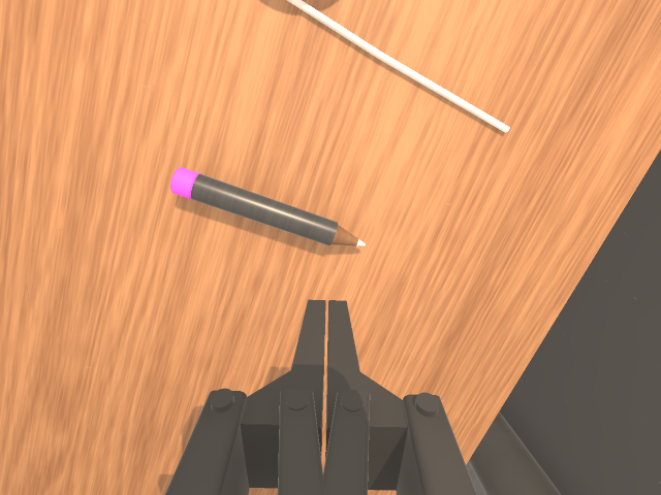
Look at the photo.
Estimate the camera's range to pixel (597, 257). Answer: 18.6 inches, roughly.
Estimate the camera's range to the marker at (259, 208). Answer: 7.1 inches, roughly.
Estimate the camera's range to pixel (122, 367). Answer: 8.7 inches, roughly.
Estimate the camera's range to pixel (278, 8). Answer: 6.6 inches, roughly.
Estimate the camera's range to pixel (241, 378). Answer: 9.0 inches, roughly.
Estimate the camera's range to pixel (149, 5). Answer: 6.4 inches, roughly.
